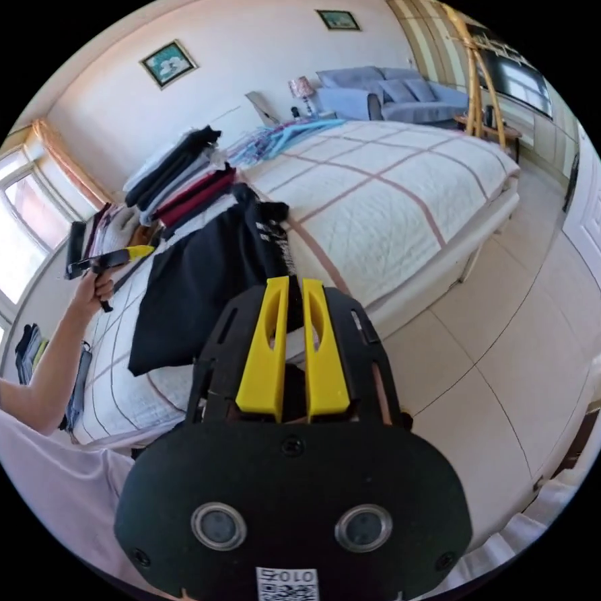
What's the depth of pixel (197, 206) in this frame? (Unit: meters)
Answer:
0.566 m.
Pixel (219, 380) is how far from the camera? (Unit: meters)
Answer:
0.064 m or so.
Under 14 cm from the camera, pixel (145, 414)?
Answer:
No
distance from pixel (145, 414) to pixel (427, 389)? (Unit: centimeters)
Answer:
Looks like 86.0 cm.
